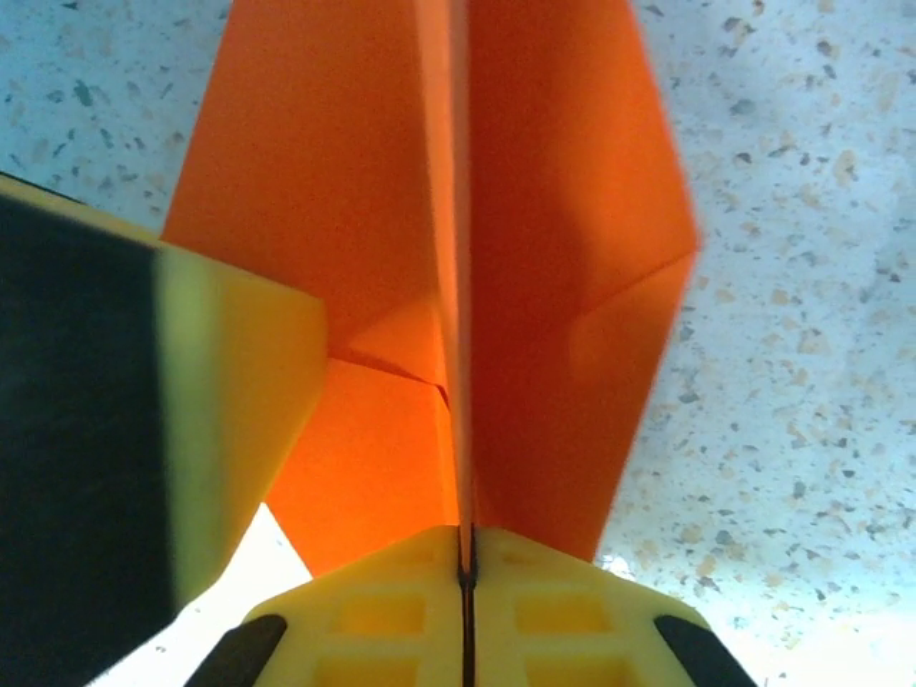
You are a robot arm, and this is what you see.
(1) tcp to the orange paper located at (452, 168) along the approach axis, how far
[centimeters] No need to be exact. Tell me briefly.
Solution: 3 centimetres more.
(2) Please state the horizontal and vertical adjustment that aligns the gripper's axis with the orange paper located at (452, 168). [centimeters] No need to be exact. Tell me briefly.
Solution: About 0 centimetres left and 6 centimetres up.
